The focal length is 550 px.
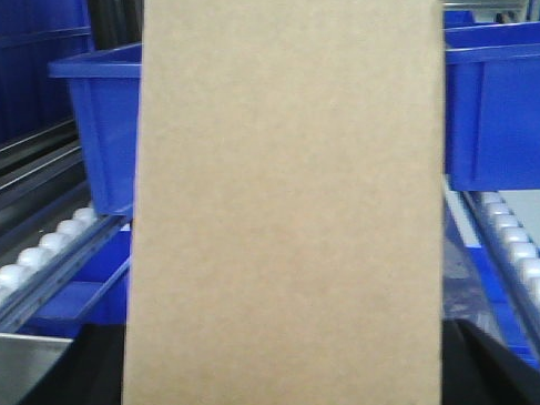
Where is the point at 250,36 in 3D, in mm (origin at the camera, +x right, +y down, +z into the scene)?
(-3, -26, 87)

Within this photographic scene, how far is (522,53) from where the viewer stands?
572 mm

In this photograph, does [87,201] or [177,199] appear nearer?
[177,199]

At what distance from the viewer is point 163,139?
8.6 centimetres

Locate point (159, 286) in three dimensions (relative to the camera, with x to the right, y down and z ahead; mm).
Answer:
(-18, 13, 86)

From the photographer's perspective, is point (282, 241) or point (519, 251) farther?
point (519, 251)

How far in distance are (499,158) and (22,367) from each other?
545 mm

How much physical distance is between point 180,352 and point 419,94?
0.180 feet

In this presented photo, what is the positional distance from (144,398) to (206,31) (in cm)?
5.8

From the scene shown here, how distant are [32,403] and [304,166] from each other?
0.177 ft

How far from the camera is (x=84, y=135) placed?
597 mm

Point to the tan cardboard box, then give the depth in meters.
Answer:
[284, 228], 0.086 meters

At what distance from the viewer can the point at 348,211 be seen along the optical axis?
0.09 metres

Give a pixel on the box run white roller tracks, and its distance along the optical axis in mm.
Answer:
(13, 277), 496 mm

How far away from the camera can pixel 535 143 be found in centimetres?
63.3

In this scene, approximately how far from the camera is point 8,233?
1.979ft

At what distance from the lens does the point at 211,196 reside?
86mm

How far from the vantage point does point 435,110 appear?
0.09 meters
